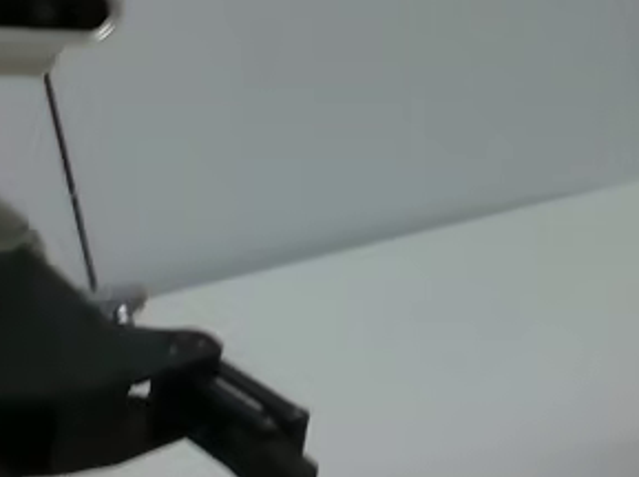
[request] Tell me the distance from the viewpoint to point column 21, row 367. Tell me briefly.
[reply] Looking through the camera, point column 21, row 367 is about 0.386 meters away.
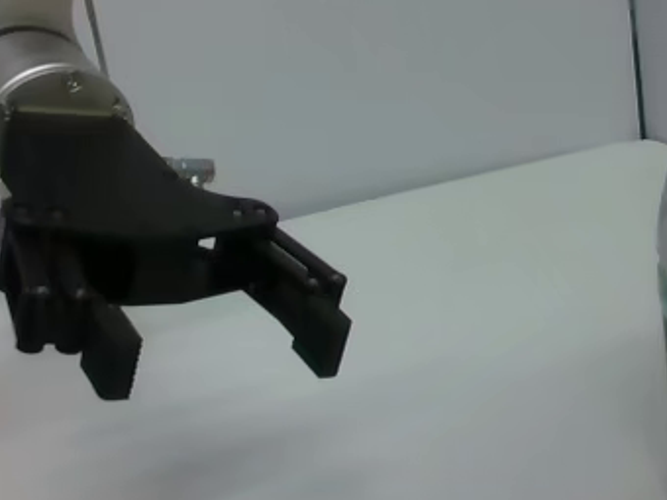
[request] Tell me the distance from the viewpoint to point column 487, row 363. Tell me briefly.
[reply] Looking through the camera, point column 487, row 363 is about 0.600 meters away.
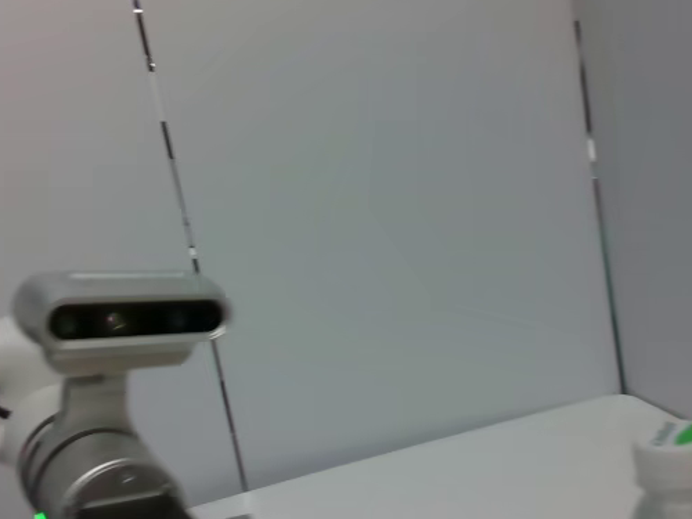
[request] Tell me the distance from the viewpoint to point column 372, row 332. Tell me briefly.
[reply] Looking through the camera, point column 372, row 332 is about 0.830 meters away.
